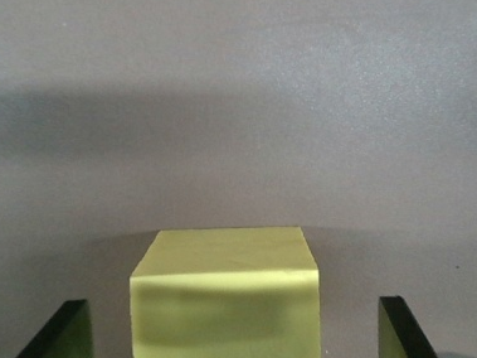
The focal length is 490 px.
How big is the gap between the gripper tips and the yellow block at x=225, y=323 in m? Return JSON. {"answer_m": 0.015}
